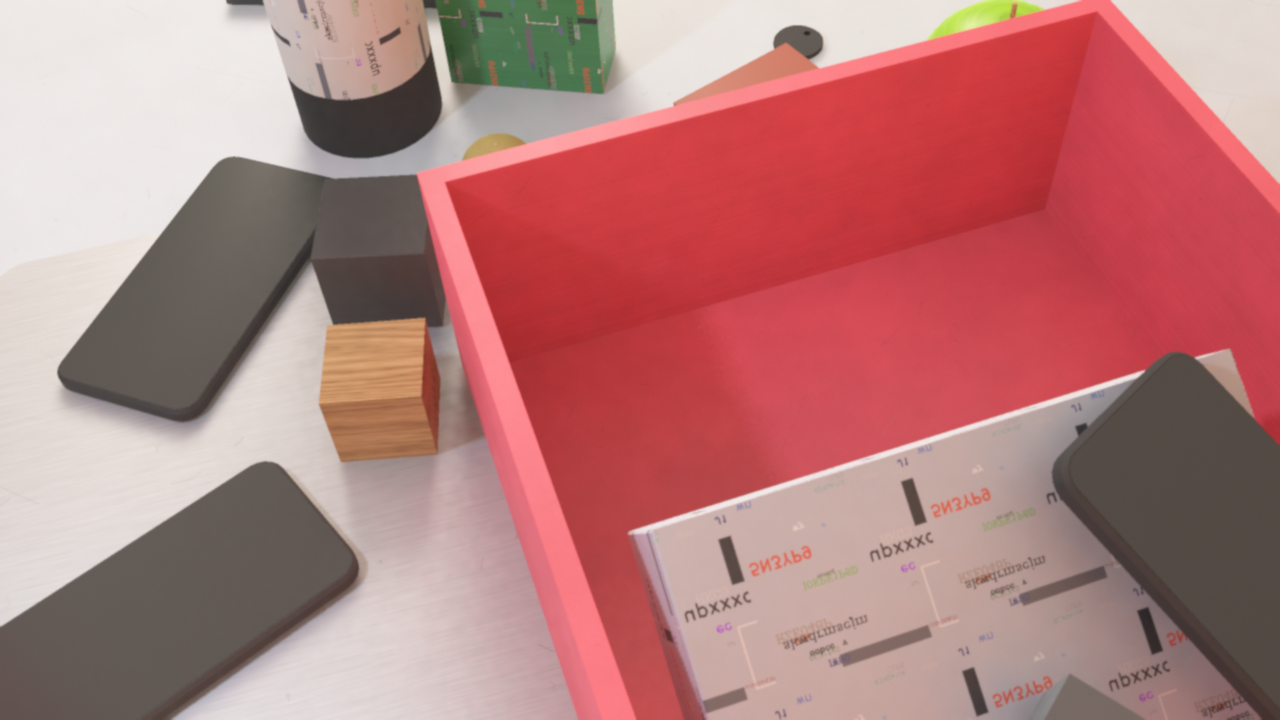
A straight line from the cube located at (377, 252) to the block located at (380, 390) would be 7.1 centimeters long.
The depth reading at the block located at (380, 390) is 56.3 centimeters.
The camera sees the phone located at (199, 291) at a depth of 64.8 centimeters.
